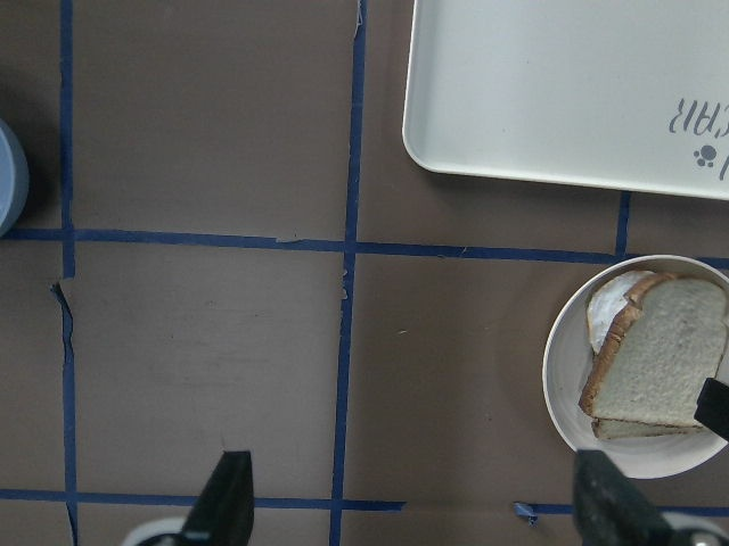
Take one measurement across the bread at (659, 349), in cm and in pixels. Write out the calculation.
Actual size ~ 14.5 cm
Opposite edges: (633, 431), (683, 278)
Size in the image = sqrt((683 - 633)**2 + (431 - 278)**2) = 161 px
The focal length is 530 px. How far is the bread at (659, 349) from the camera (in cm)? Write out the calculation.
Distance = focal length * actual size / size in the image = 530 * 14.5 / 161 = 47.7 cm
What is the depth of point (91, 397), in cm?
47.1
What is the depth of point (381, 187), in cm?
45.7
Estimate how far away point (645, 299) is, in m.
0.44
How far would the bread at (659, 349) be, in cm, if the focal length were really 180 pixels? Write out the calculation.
Distance = focal length * actual size / size in the image = 180 * 14.5 / 161 = 16.2 cm
